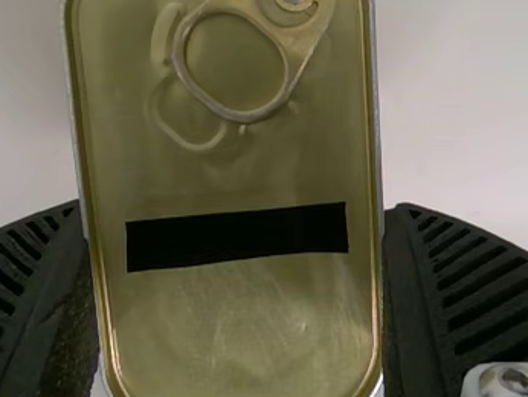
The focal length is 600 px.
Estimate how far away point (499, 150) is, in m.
0.253
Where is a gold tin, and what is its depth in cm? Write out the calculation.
Pixel: (231, 158)
Edge pixels: (81, 189), (378, 167)
Size in the image = sqrt((378 - 81)**2 + (189 - 167)**2) = 298 px
Physical size ~ 5.6 cm
Distance = focal length * physical size / size in the image = 600 * 5.6 / 298 = 11.3 cm
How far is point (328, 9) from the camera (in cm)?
10.9
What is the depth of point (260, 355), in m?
0.115
